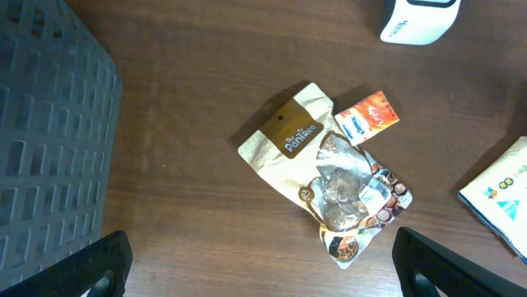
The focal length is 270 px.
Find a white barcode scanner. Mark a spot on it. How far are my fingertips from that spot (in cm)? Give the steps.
Where the fingertips would meet: pixel (261, 243), depth: about 9.5 cm
White barcode scanner: pixel (417, 21), depth: about 37.2 cm
Forward = object depth - fingertip depth = 37.2 - 9.5 = 27.7 cm
Right of the fingertips: about 21.7 cm
Down from the fingertips: about -21.3 cm
Total distance = sqrt(forward^2 + right^2 + down^2) = sqrt(27.7^2 + 21.7^2 + (-21.3)^2) = 41.1 cm
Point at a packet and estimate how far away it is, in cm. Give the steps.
Location: (299, 153)
Edges: (274, 115), (378, 231)
Apparent span = sqrt((378 - 274)^2 + (231 - 115)^2) = 156 px
True span: about 22.0 cm
Depth = focal length * true span / apparent span = 270 * 22.0 / 156 = 38.1 cm
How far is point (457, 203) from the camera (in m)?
0.404
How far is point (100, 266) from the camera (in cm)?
7.8
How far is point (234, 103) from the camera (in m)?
0.405
